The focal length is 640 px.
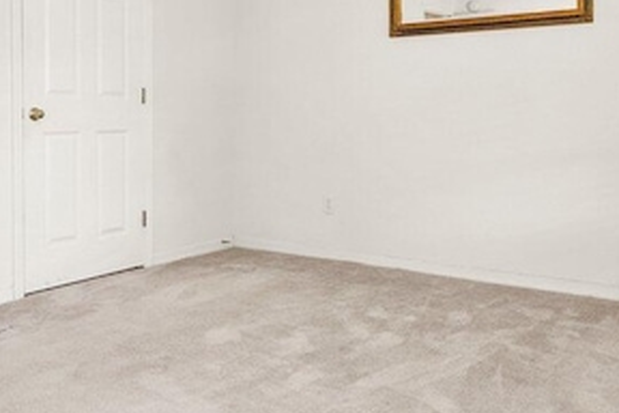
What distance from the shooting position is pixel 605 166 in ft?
11.2

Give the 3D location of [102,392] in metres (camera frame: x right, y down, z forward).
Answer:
(-0.74, 0.66, 2.42)

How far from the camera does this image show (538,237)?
368 centimetres

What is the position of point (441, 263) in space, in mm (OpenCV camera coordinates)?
(848, 351, 4080)

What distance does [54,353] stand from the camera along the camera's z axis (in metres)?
2.82

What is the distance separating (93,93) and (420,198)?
2.14 metres

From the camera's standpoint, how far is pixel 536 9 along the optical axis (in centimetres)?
355

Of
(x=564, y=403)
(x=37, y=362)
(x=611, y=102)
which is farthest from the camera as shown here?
(x=611, y=102)

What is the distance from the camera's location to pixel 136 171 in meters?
4.29

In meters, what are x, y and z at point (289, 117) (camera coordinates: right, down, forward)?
(-0.14, -0.67, 4.69)

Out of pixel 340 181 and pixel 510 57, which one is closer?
pixel 510 57

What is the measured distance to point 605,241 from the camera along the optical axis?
3460 mm

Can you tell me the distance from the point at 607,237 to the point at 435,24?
1624 millimetres

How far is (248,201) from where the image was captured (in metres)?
4.98

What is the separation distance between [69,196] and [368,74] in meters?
2.04

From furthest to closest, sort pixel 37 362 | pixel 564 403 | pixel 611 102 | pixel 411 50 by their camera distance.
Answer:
pixel 411 50 > pixel 611 102 > pixel 37 362 > pixel 564 403

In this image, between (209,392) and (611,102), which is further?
(611,102)

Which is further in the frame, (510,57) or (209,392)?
(510,57)

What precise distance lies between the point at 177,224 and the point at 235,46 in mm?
1443

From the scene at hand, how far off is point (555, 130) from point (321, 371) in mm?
1993

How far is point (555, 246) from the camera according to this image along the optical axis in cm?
362

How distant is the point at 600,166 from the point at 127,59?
2.94 m

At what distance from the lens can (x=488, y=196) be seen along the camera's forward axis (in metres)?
3.84
